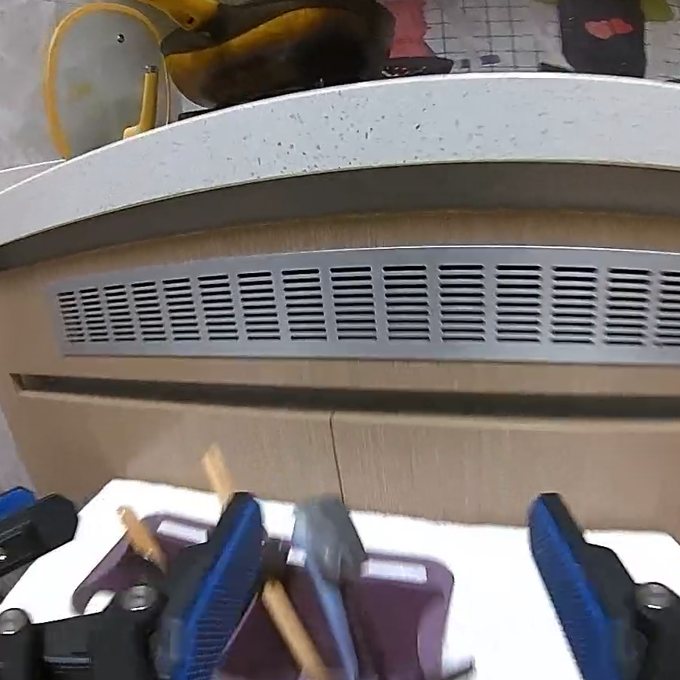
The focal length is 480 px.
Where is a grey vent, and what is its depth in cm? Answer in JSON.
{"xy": [577, 305], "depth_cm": 30.0}
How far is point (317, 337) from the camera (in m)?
0.35
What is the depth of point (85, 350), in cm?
41.3
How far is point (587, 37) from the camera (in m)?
0.64
